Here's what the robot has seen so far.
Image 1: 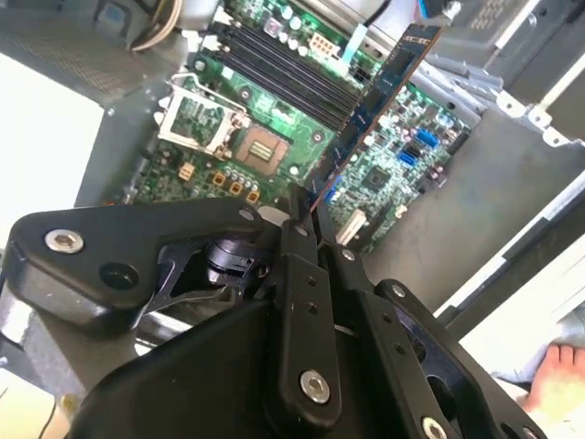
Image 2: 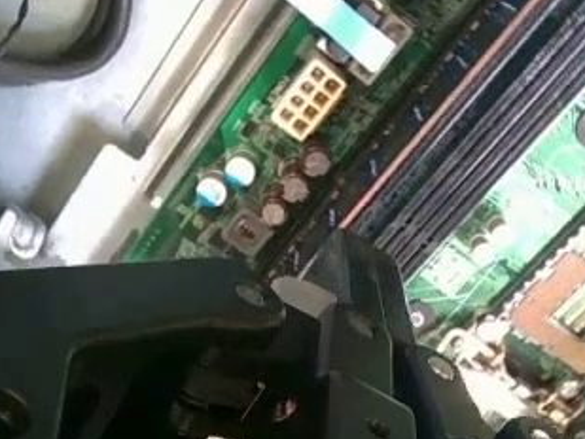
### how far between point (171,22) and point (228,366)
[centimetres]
12.6 cm

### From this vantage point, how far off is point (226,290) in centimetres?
10.9 cm

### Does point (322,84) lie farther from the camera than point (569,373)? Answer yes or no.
no

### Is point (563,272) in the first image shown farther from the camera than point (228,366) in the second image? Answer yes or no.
yes

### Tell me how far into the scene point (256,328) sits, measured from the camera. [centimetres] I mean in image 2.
10.7 cm

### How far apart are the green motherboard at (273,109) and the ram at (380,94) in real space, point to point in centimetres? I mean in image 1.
19.8 cm

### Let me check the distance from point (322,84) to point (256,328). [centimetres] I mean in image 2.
9.3 cm

